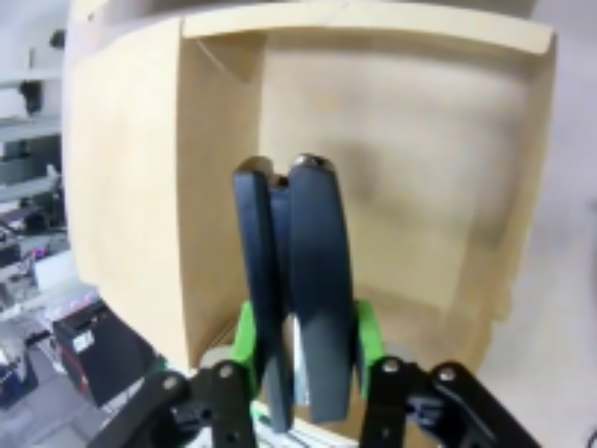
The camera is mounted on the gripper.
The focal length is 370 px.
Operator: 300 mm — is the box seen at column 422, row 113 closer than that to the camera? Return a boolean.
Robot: true
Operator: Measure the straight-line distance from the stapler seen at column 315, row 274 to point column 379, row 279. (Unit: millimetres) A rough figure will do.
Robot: 140 mm
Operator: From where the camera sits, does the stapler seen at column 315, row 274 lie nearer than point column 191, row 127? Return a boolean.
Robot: true
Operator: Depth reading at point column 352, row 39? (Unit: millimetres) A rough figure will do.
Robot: 217 mm
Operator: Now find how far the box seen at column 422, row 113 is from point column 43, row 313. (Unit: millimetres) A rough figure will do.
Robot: 2064 mm
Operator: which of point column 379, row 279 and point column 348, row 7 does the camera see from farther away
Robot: point column 379, row 279
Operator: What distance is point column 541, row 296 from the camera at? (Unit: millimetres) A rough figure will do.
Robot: 202 mm
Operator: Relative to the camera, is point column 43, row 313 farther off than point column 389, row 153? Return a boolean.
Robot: true
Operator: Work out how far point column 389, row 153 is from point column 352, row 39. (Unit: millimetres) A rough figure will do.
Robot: 80 mm
